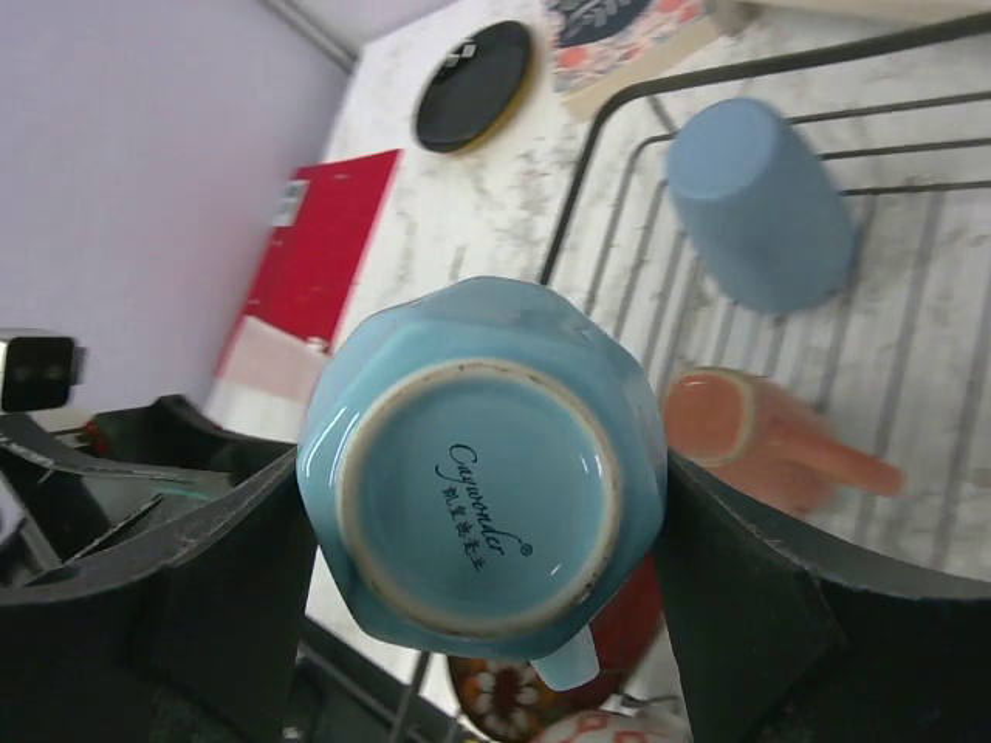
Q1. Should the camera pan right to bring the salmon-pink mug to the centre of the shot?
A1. yes

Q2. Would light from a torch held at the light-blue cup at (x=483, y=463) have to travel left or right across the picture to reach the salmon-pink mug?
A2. right

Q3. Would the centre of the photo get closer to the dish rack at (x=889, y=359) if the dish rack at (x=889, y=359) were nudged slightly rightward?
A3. no

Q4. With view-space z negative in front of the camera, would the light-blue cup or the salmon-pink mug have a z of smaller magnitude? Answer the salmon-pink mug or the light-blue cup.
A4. the light-blue cup

